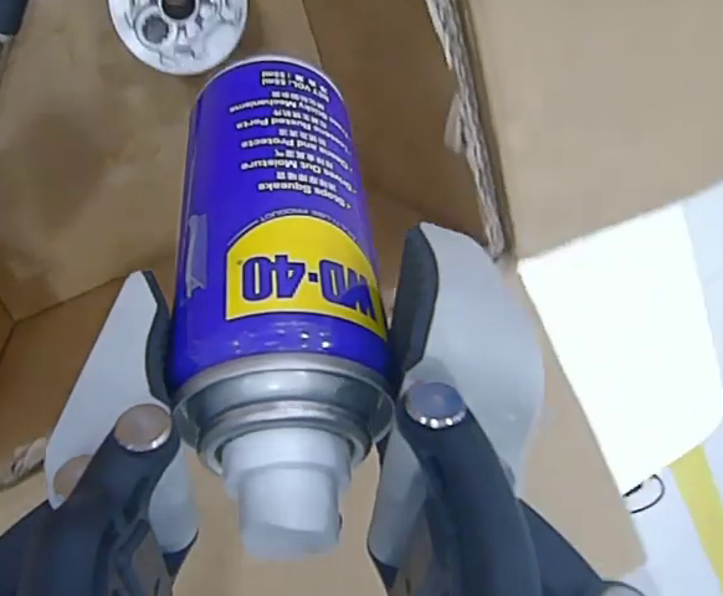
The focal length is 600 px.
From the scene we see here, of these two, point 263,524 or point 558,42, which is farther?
point 558,42

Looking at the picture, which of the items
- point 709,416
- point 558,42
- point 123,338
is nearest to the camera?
point 123,338

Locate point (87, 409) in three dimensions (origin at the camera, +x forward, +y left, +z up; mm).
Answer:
(90, 43, -18)

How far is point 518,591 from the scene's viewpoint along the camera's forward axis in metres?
0.07

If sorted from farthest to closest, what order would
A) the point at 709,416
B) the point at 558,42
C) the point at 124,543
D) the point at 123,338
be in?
the point at 709,416
the point at 558,42
the point at 123,338
the point at 124,543

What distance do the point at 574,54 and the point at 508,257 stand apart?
0.08m

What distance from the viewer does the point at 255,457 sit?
0.10 m

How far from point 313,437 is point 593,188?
0.555 feet

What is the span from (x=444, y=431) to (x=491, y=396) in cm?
1.3

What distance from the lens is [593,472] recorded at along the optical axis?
243 mm

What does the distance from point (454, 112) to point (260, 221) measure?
122 mm

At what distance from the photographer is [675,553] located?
176.4 centimetres

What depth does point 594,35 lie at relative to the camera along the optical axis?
0.20m

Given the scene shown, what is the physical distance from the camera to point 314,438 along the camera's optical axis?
98 mm

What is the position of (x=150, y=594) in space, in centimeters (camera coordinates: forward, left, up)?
(8.2, 2.9, -4.1)

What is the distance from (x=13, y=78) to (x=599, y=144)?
10.72 inches

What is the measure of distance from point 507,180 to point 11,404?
0.22 m

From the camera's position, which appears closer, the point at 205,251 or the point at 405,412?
the point at 405,412

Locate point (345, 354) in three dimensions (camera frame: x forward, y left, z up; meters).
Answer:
(0.101, 0.003, -0.011)

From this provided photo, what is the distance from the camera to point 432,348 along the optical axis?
3.76 inches

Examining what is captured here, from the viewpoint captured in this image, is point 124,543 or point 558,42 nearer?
point 124,543

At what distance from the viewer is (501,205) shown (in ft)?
0.73

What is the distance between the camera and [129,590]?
0.248 feet
